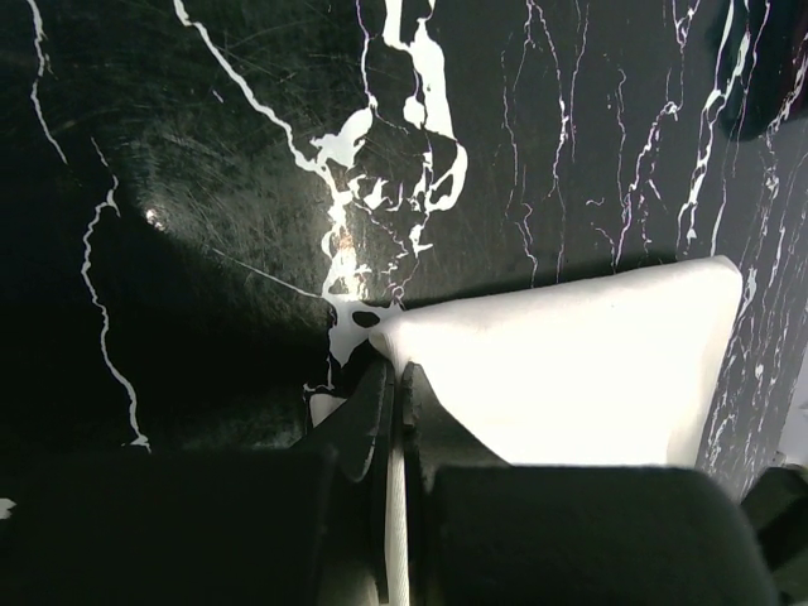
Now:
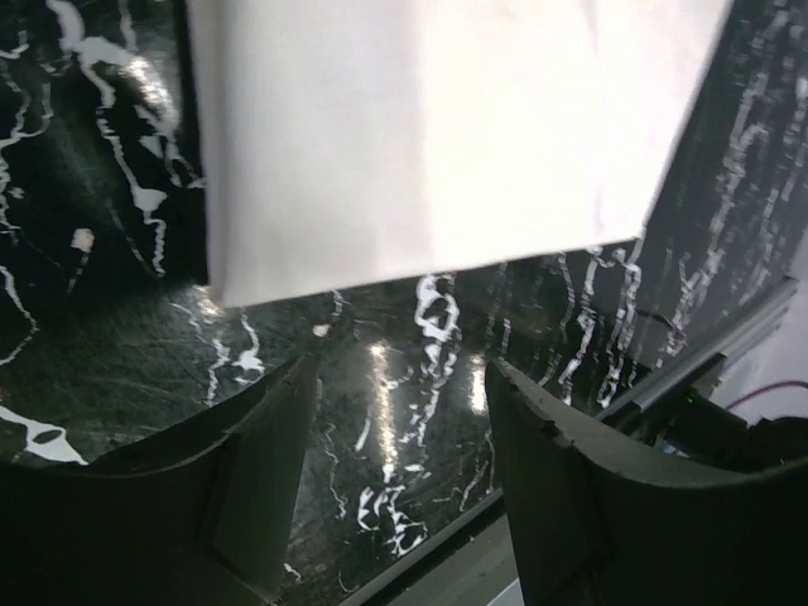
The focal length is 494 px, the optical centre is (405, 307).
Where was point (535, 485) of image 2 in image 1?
on the gripper
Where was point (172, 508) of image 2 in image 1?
on the gripper
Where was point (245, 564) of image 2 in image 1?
on the gripper
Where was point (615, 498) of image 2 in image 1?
on the gripper
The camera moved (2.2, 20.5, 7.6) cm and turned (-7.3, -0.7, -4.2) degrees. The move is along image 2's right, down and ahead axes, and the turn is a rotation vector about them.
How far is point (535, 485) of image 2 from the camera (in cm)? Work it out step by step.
Same point in image 1: it moves with the camera, so can't triangulate
Estimated depth ≈ 9.7 cm
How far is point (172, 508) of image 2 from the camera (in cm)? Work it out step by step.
Same point in image 1: it moves with the camera, so can't triangulate
Estimated depth ≈ 6.2 cm
